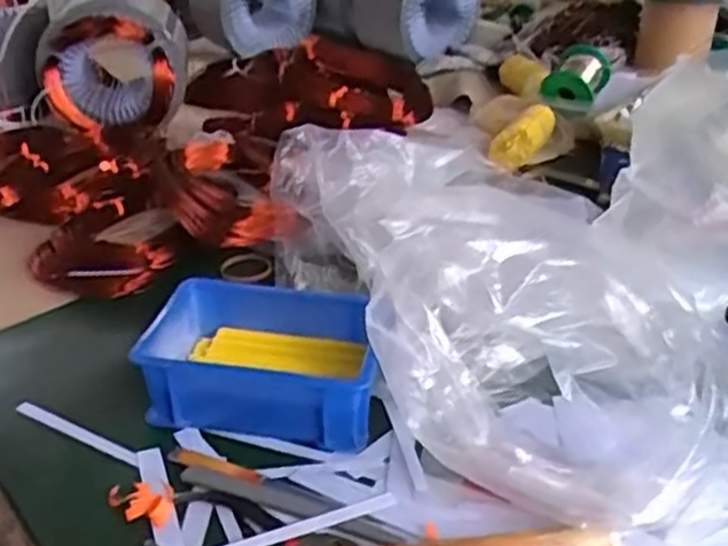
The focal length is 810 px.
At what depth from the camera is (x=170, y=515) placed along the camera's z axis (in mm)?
448

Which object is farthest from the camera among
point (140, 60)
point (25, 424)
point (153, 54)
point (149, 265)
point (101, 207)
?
point (140, 60)

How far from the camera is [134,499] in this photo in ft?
1.503

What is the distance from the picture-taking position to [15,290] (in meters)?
0.682

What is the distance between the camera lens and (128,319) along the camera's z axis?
0.640m

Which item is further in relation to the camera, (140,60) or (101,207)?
(140,60)

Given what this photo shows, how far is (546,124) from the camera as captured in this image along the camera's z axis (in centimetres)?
89.8

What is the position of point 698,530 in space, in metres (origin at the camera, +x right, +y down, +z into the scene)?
(0.174, 0.134, 0.424)

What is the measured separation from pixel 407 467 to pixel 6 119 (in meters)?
0.777

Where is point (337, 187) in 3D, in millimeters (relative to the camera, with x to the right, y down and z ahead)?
(-19, -60, 574)

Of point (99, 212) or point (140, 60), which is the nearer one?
point (99, 212)

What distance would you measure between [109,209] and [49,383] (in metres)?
0.240

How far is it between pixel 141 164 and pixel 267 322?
372 mm

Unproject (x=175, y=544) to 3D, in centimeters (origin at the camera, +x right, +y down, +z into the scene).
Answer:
(-10.1, 14.5, 43.5)

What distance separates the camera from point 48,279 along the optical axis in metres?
0.662

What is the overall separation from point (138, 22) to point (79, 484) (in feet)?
1.982

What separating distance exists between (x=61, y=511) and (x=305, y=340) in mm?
187

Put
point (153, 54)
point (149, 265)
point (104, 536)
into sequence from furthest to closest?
point (153, 54) > point (149, 265) > point (104, 536)

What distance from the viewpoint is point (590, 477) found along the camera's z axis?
16.50 inches

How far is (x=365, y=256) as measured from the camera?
558 millimetres

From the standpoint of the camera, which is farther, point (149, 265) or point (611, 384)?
point (149, 265)

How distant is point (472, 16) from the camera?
1.269 metres

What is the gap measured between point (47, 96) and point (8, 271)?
27.8cm
